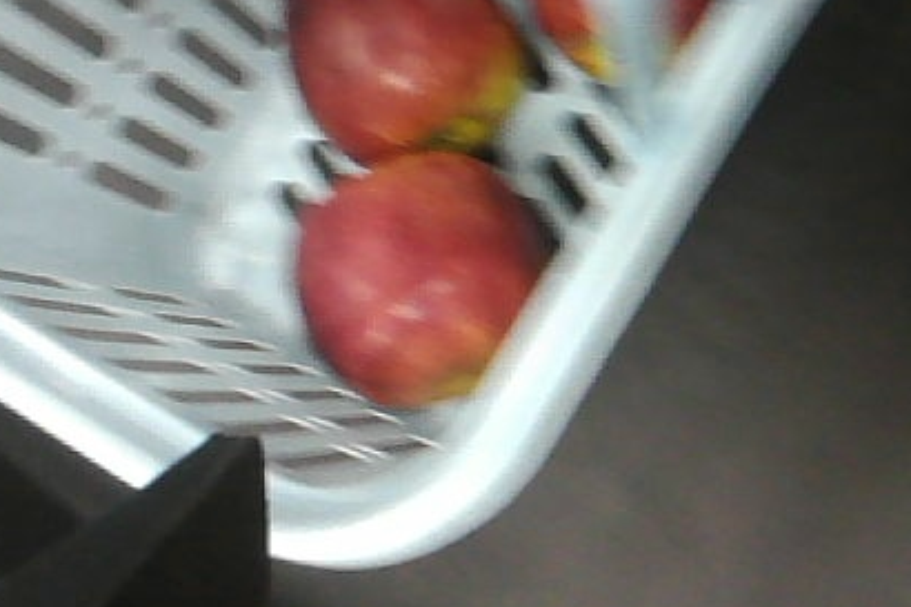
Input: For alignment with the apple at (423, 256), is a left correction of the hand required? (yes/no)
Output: Yes.
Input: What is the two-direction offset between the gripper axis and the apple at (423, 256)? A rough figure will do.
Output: 5 centimeters to the left, 4 centimeters down.
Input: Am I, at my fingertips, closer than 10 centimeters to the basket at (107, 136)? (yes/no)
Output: No.
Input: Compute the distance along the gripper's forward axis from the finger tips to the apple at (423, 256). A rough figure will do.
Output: 19 centimeters.
